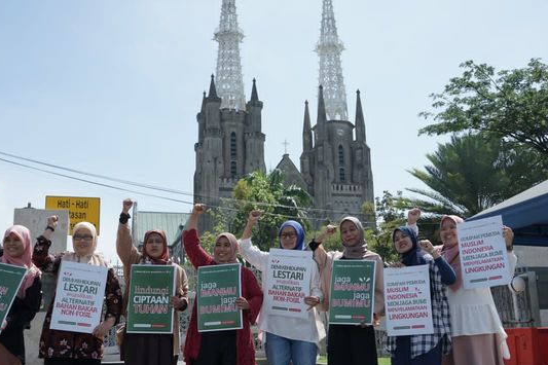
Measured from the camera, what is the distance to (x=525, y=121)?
840 inches

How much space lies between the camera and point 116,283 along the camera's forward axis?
15.8ft

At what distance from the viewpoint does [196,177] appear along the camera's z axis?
6360cm

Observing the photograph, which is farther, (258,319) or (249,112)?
(249,112)

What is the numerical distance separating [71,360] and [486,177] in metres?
21.1

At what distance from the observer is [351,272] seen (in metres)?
4.86

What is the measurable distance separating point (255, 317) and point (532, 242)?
20.6 ft

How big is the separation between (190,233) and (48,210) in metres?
8.59

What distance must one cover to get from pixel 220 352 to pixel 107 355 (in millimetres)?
14531

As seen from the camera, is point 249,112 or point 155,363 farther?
point 249,112

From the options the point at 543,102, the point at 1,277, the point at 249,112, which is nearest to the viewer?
the point at 1,277

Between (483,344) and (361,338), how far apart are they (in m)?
0.98

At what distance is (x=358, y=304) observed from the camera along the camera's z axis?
15.5 feet

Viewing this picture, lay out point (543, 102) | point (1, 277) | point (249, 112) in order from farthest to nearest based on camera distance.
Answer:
1. point (249, 112)
2. point (543, 102)
3. point (1, 277)

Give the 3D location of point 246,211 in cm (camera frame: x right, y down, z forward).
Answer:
(-171, 177, 3542)

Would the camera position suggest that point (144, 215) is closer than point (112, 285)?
No

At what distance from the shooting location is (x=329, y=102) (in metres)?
72.7

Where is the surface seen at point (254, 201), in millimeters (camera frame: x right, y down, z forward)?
(-1304, 1236, 38368)

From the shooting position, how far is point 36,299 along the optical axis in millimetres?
4660

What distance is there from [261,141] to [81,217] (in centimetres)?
4627

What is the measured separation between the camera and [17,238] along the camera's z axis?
468 centimetres

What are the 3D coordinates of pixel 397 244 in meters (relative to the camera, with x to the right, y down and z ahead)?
(1.03, 0.52, 4.83)

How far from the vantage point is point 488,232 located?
475 centimetres
